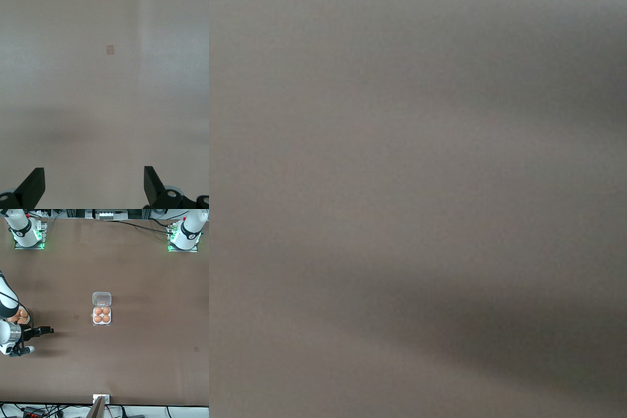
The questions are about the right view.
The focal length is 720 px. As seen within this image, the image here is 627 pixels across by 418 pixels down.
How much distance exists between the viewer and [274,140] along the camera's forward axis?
30.1 centimetres

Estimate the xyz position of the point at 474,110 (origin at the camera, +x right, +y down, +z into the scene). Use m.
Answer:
(0.020, -0.036, 0.266)

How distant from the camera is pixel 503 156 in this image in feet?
0.87

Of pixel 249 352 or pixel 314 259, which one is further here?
pixel 249 352

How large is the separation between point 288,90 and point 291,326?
0.344ft

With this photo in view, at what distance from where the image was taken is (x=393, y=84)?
0.28m

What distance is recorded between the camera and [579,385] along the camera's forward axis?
0.27m

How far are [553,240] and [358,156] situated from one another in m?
0.08

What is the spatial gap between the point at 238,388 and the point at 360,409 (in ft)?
0.22

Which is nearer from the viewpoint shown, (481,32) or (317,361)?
(481,32)

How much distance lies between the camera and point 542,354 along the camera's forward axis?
277 millimetres

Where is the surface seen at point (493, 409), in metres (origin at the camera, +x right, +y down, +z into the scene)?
(0.031, 0.081, 0.290)

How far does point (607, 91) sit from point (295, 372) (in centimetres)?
18.3

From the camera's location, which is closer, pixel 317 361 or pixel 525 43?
pixel 525 43

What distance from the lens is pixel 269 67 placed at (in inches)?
11.60

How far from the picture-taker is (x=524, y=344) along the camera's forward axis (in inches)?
10.99

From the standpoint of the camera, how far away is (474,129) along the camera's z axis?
0.27 metres

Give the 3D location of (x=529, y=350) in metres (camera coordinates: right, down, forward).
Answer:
(0.043, 0.055, 0.279)

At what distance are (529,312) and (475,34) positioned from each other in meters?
0.10

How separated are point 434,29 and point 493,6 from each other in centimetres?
2.3

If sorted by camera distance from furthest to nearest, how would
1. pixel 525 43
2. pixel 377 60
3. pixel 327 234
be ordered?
pixel 327 234
pixel 377 60
pixel 525 43

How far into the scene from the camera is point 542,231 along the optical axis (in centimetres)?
26.7

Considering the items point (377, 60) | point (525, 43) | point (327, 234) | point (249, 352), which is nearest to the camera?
point (525, 43)
